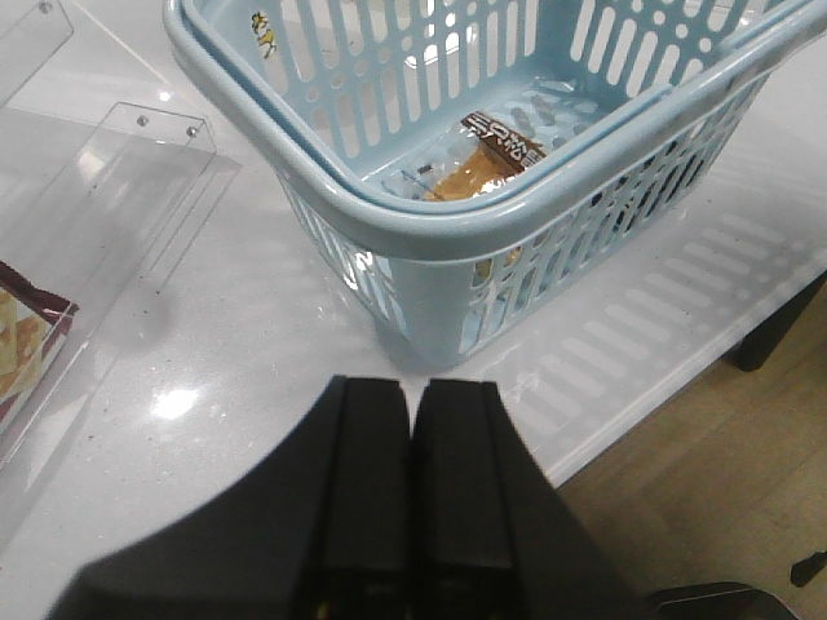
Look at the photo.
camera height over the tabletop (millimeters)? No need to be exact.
355 mm
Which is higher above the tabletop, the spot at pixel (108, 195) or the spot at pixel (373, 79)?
The spot at pixel (373, 79)
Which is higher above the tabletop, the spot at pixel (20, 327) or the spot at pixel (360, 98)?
The spot at pixel (360, 98)
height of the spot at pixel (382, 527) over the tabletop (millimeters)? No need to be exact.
277 mm
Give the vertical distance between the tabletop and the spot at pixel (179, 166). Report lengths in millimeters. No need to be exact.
0 mm
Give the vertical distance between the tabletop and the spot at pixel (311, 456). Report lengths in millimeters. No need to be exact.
271 mm
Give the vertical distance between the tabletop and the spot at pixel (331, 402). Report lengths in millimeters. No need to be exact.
259 mm
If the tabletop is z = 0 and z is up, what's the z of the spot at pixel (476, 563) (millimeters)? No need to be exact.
280 mm
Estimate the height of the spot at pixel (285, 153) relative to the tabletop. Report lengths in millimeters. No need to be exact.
182 mm
